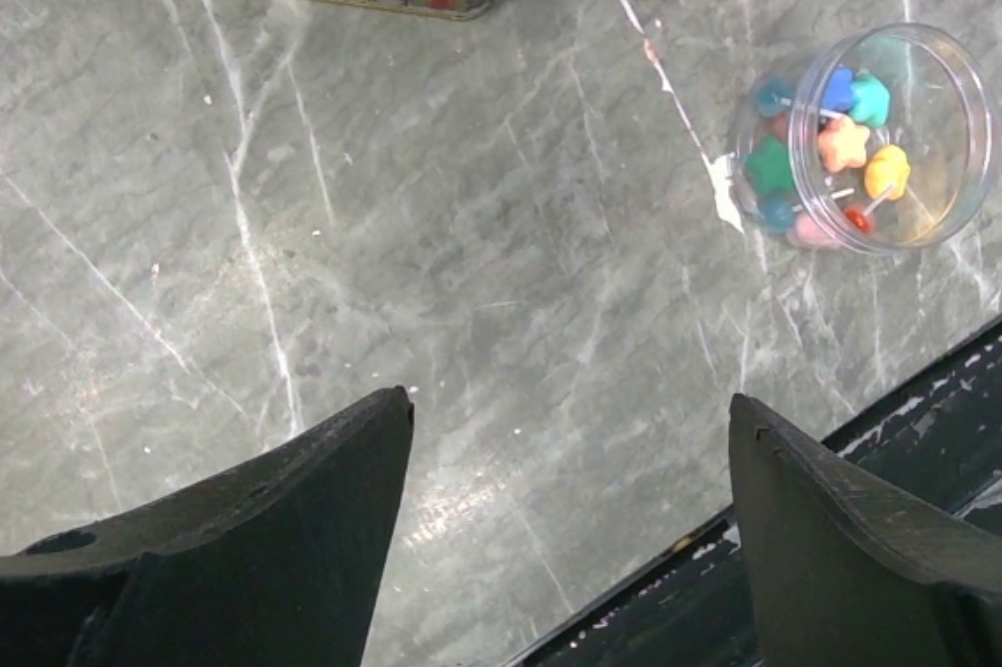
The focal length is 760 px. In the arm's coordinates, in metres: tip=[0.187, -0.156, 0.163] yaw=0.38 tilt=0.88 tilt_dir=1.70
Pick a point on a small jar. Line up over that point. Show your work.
Small jar: at (861, 119)
Where the gripper would land: (469, 349)
Offset right in the picture ≈ 0.160 m
Offset up in the picture ≈ 0.096 m
Picture right, in the arm's axes = (cos(yaw), sin(yaw)) = (cos(0.38), sin(0.38)) = (0.929, 0.371)
Picture up, in the arm's axes = (-sin(yaw), cos(yaw)) = (-0.371, 0.929)
Move = offset right × picture right + offset up × picture up = 0.160 × (0.929, 0.371) + 0.096 × (-0.371, 0.929) = (0.113, 0.149) m
Goal = tip + move = (0.187, -0.156) + (0.113, 0.149) = (0.300, -0.007) m
Distance to move = √(0.113² + 0.149²) = 0.187 m
Lined up before moving (within 0.02 m)? 0.187 ≥ 0.02, so no
